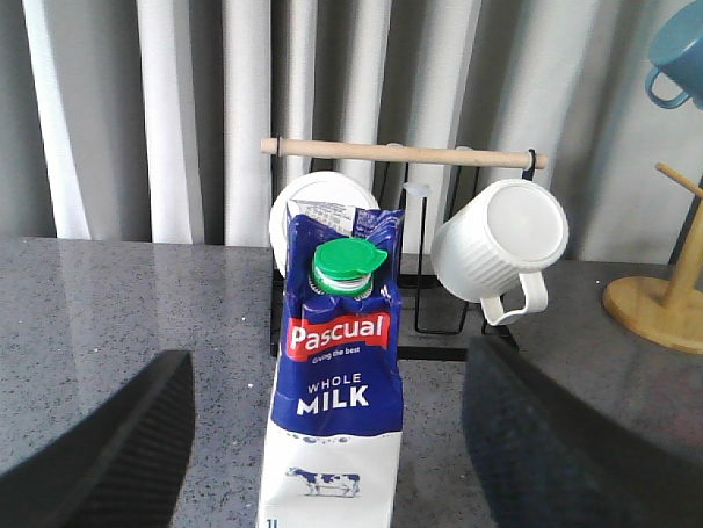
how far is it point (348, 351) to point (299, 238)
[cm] The distance is about 5.9 cm.
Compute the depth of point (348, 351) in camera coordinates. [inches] I'd estimate 10.8 in.
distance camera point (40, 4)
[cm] Around 51.7 cm.
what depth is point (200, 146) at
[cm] Estimated at 62.2 cm.
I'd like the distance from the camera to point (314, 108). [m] It's roughly 0.605 m from the lens.
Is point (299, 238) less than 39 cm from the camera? Yes.
